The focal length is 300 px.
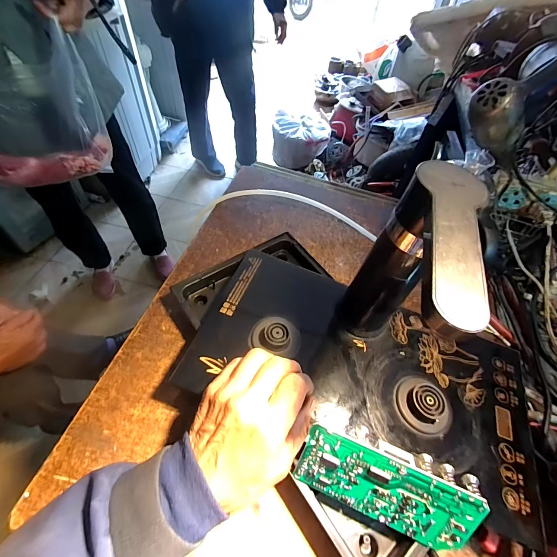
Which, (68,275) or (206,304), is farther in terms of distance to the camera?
(68,275)

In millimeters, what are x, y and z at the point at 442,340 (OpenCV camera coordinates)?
(201, 76, 374)

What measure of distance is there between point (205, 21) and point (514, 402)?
1736 mm

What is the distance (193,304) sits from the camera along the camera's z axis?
39.7cm

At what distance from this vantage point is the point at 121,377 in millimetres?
345

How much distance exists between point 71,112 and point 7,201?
2.660 ft

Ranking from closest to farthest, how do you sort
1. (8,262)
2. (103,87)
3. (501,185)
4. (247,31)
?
(501,185) → (103,87) → (8,262) → (247,31)

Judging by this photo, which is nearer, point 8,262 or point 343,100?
point 8,262

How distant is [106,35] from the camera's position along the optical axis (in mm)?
1239

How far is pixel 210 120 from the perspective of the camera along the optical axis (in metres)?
1.742

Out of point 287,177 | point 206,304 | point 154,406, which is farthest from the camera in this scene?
point 287,177

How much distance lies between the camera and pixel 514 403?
33.8 centimetres

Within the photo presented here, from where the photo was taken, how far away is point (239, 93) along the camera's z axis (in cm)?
161.2

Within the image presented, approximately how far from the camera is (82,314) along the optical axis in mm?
1161

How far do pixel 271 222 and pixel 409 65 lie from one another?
2182mm

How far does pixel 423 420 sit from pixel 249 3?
5.892 ft

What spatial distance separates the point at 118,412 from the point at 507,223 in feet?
2.107

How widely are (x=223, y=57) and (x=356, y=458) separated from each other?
1.795 m

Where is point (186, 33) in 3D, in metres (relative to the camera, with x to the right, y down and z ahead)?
(-0.416, -1.107, 1.349)

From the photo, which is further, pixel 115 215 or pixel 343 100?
pixel 343 100

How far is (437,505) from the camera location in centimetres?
25.3

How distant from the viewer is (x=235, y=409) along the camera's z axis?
239 mm

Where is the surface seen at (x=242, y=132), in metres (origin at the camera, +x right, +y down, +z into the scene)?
(-0.211, -0.855, 1.760)
